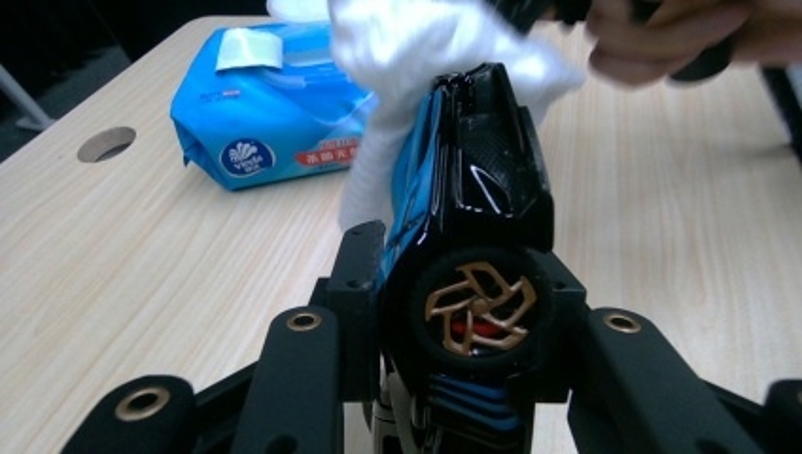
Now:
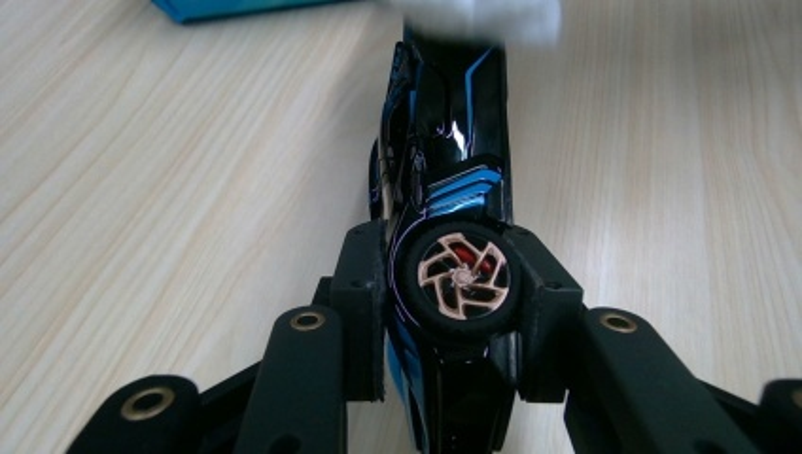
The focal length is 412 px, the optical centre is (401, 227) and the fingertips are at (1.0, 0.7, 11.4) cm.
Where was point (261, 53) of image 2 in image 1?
[290, 213]
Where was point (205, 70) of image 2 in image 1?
[248, 228]
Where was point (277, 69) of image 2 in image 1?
[301, 225]
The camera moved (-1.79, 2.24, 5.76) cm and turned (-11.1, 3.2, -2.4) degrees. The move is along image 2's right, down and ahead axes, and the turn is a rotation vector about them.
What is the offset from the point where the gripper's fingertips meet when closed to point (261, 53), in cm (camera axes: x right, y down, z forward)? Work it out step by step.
In image 1: (290, 213)
Lens distortion: small
With the camera's turn undone = (290, 213) rotated by (11.1, -3.2, 2.4) degrees = (264, 125)
Shift in y = 125 - 53 = 72 px
Pixels from centre = 125 - 227 = -102 px
Depth = (focal length × move down - pixels from centre × move ahead) / shift = (412 × 2.24 - (-102) × 5.76) / 72 = (922.88 - (-587.52)) / 72 = 1510.4 / 72 = 21.0 cm
Right of the camera = (x - centre x) × depth / focal length = (261 - 401) × 21.0 / 412 = -7.1 cm
Down from the camera = (y - centre y) × depth / focal length = (53 - 227) × 21.0 / 412 = -8.9 cm
Offset = (right, down, depth) - fingertips = (-7.1, -8.9, 21.0) - (1.0, 0.7, 11.4) = (-8.1, -9.6, 9.6) cm
Between the fingers? no
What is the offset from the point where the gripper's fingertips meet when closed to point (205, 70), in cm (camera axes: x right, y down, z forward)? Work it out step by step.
In image 1: (248, 228)
Lens distortion: small
With the camera's turn undone = (248, 228) rotated by (11.1, -3.2, 2.4) degrees = (220, 139)
Shift in y = 139 - 70 = 69 px
Pixels from centre = 139 - 227 = -88 px
Depth = (focal length × move down - pixels from centre × move ahead) / shift = (412 × 2.24 - (-88) × 5.76) / 69 = (922.88 - (-506.88)) / 69 = 1429.76 / 69 = 20.7 cm
Right of the camera = (x - centre x) × depth / focal length = (205 - 401) × 20.7 / 412 = -9.8 cm
Down from the camera = (y - centre y) × depth / focal length = (70 - 227) × 20.7 / 412 = -7.9 cm
Offset = (right, down, depth) - fingertips = (-9.8, -7.9, 20.7) - (1.0, 0.7, 11.4) = (-10.8, -8.6, 9.3) cm
Between the fingers? no
